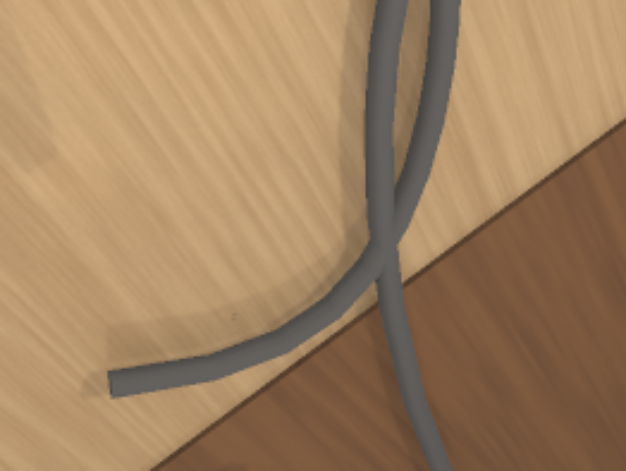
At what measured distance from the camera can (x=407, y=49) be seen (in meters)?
0.164

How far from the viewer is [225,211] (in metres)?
0.169

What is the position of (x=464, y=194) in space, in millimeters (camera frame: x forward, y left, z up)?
(186, -32, 9)

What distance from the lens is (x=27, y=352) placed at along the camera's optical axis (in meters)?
0.170

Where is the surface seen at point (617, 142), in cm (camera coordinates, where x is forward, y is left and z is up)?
(19.1, -6.7, 2.1)

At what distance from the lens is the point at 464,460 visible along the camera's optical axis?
0.757 ft

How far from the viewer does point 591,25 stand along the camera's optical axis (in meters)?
0.175

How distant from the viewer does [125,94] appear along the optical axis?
151 millimetres

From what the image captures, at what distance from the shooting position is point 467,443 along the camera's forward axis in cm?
22.7

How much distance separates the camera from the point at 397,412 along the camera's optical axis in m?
0.212

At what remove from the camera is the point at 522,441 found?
23.5cm
